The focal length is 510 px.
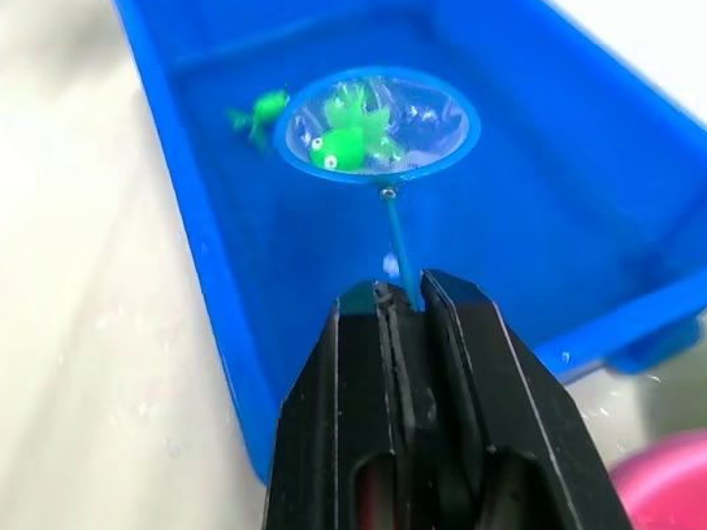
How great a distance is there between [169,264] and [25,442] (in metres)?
0.10

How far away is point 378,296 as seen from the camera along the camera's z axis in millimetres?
80

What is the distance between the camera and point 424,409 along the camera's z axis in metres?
0.06

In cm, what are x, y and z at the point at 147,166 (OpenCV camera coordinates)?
(-12.5, -5.9, 31.2)

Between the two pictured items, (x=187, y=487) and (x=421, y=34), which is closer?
(x=187, y=487)

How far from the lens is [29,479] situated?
21.5 cm

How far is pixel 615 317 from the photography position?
0.16 meters

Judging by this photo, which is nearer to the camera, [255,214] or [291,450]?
[291,450]

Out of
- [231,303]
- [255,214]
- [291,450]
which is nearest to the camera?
[291,450]

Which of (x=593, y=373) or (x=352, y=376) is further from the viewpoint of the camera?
(x=593, y=373)

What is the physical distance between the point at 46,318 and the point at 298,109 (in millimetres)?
172

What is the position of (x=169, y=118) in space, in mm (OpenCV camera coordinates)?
(-83, -66, 232)

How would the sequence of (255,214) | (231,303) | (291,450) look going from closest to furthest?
(291,450)
(231,303)
(255,214)

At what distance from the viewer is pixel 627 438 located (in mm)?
199

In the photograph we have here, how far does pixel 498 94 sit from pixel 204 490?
0.26 metres

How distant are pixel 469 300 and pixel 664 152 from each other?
0.583 ft

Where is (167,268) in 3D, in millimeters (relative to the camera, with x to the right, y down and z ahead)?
(-99, 2, 272)

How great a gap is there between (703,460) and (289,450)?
134 millimetres

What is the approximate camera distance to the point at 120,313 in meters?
0.26

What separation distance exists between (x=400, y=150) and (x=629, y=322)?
3.96 inches

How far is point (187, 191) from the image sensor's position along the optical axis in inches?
8.20

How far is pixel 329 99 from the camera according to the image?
8.27 inches

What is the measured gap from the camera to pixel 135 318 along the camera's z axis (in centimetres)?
25.8
